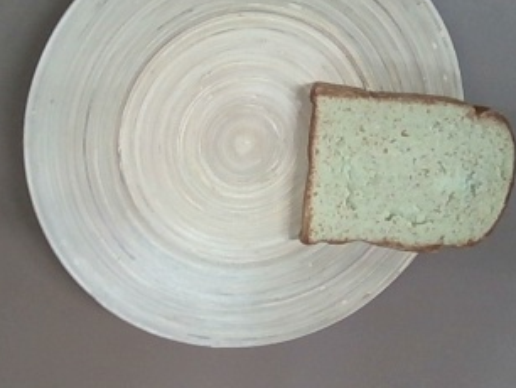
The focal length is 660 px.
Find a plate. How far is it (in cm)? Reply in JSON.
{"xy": [169, 108], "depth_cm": 45.0}
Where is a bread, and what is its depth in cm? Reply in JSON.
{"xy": [413, 171], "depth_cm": 45.6}
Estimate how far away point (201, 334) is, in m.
0.49
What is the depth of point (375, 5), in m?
0.43
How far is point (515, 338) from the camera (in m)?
0.60
